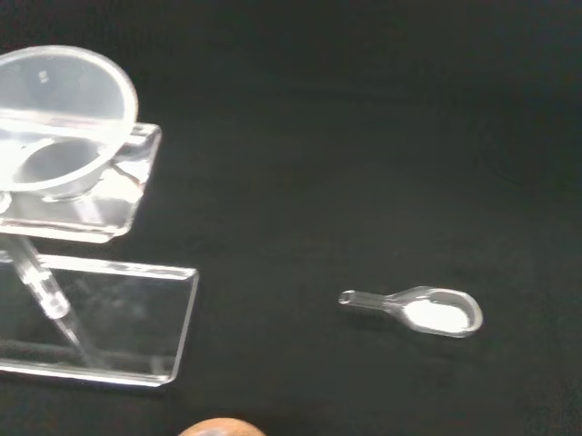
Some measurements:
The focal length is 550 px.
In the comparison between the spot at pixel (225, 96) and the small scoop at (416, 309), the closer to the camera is the small scoop at (416, 309).
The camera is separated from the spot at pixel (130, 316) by 0.430 meters.
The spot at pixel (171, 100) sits 0.582 meters from the camera.
